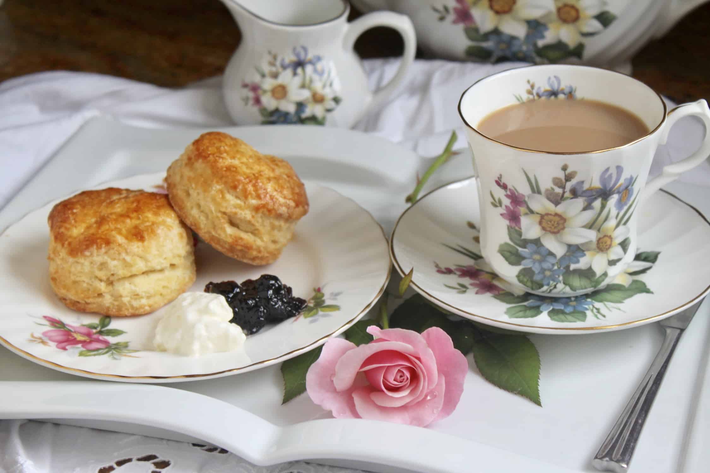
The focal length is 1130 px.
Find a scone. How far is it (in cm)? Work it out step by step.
Position in the image: (119, 252)
Opposite edges: (50, 244), (193, 260)
Apparent size = √((193 − 50)² + (260 − 244)²) = 144 px
Physical size ≈ 6.1 cm
Depth = focal length × physical size ÷ apparent size = 1130 × 6.1 ÷ 144 = 47.9 cm
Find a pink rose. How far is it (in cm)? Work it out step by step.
Position in the image: (390, 376)
Opposite edges: (306, 381), (465, 374)
Apparent size = √((465 − 306)² + (381 − 374)²) = 159 px
Physical size ≈ 5.9 cm
Depth = focal length × physical size ÷ apparent size = 1130 × 5.9 ÷ 159 = 41.9 cm
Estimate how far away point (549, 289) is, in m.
0.459
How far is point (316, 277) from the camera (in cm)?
50.2
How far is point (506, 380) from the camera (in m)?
0.436
